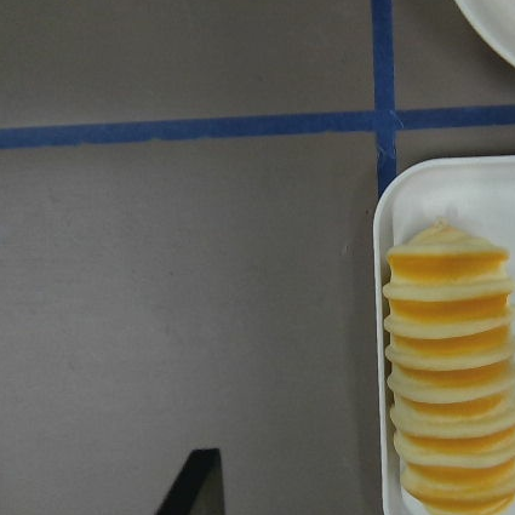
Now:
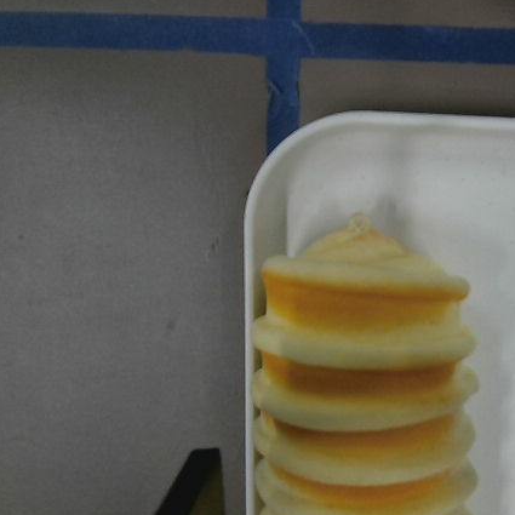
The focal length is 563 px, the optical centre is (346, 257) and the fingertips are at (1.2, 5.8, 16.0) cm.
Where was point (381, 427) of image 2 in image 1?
[470, 333]
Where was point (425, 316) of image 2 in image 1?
[488, 269]
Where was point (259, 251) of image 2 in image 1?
[382, 245]
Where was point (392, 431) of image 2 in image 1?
[476, 335]
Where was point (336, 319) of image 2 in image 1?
[440, 275]
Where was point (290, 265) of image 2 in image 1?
[408, 248]
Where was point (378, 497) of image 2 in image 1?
[472, 375]
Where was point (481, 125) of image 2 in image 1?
[505, 161]
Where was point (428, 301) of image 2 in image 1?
[489, 260]
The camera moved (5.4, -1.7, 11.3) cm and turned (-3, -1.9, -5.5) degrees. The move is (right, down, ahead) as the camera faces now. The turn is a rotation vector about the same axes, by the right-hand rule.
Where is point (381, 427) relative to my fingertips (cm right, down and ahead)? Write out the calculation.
Match in image 1: (470, 333)
Lens distortion: small
Corrected for the turn = (470, 333) rotated by (3, 1.9, 5.5) degrees = (482, 316)
Shift in y = 316 - 427 = -111 px
Pixels from centre = 316 - 257 = 59 px
Depth = (focal length * move down - pixels from centre * move ahead) / shift = (563 * (-1.7) - 59 * 11.3) / (-111) = (-957.1 - 666.7) / (-111) = -1623.8 / (-111) = 14.6 cm
Right of the camera = (x - centre x) * depth / focal length = (381 - 346) * 14.6 / 563 = 0.9 cm
Down from the camera = (y - centre y) * depth / focal length = (427 - 257) * 14.6 / 563 = 4.4 cm
Offset = (right, down, depth) - fingertips = (0.9, 4.4, 14.6) - (1.2, 5.8, 16.0) = (-0.3, -1.4, -1.4) cm
Between the fingers? maybe
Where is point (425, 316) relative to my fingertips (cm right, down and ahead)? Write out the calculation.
Match in image 1: (488, 269)
Lens distortion: small
Corrected for the turn = (488, 269) rotated by (3, 1.9, 5.5) degrees = (508, 254)
Shift in x = 508 - 425 = 83 px
Pixels from centre = 508 - 346 = 162 px
Depth = (focal length * move right - pixels from centre * move ahead) / shift = (563 * 5.4 - 162 * 11.3) / 83 = (3040.2 - 1830.6) / 83 = 1209.6 / 83 = 14.6 cm
Right of the camera = (x - centre x) * depth / focal length = (425 - 346) * 14.6 / 563 = 2.0 cm
Down from the camera = (y - centre y) * depth / focal length = (316 - 257) * 14.6 / 563 = 1.5 cm
Offset = (right, down, depth) - fingertips = (2.0, 1.5, 14.6) - (1.2, 5.8, 16.0) = (0.8, -4.3, -1.4) cm
Between the fingers? no
